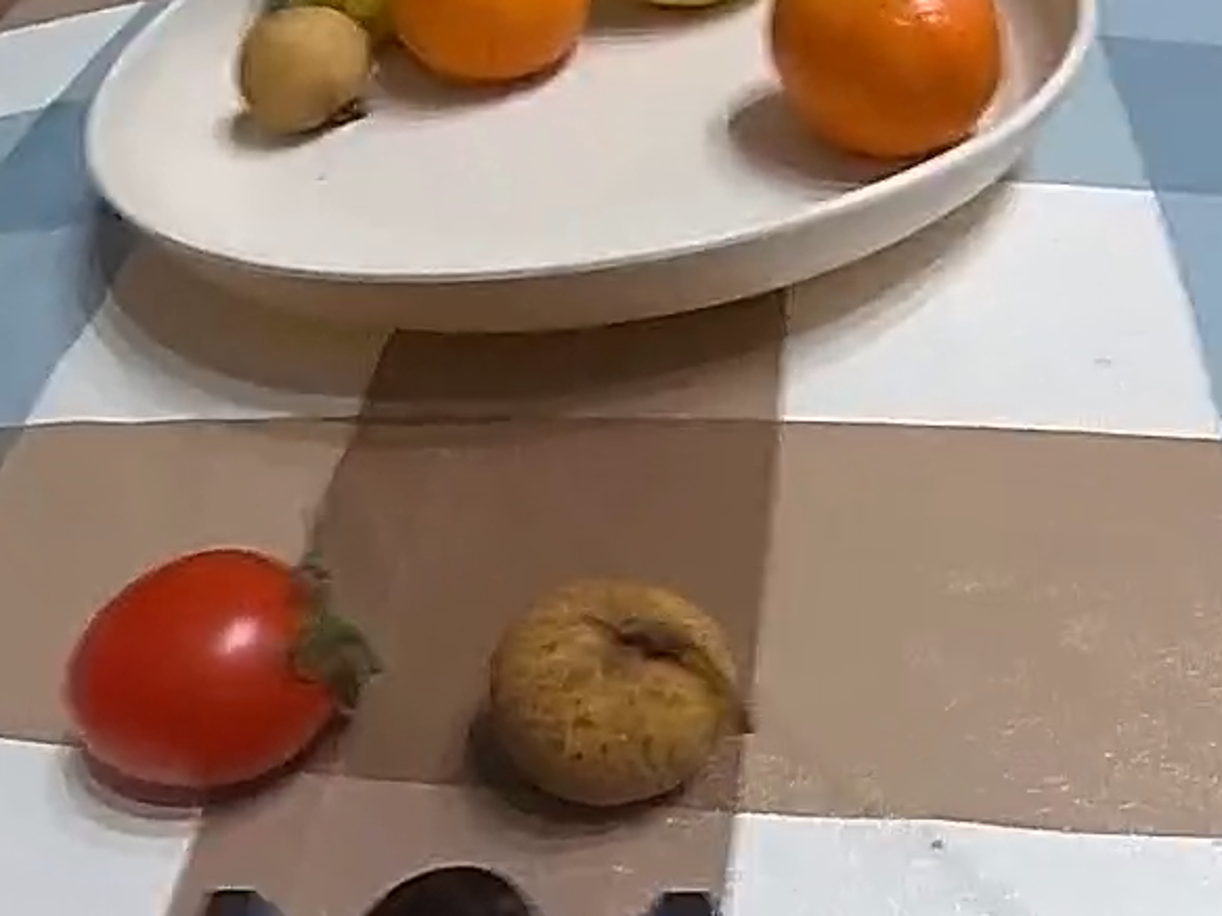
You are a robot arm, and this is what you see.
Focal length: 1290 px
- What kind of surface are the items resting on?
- They are on a surface with a checked pattern of brown, white and blue.
- Measure the straight-line distance from the cream plate at <497, 214> to the thing at <606, 690>. In centimeters, please. Format: JSON
- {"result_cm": 12.6}
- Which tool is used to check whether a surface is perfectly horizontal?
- A spirit level.
- the thing at <606, 690> how wide
In centimeters, please. Format: JSON
- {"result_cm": 2.8}
- Find the distance between the thing at <606, 690> and the camera. In centimeters, please. Format: JSON
- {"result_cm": 13.7}
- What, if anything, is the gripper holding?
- Nothing.
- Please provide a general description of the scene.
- A pale oval dish holding orange fruits and a small tan round item stands towards the back of a checked surface. In front of it lie a red tomato with a green stem and a round, brownish item with a crease. Dark parts of a gripper are visible at the bottom edge.
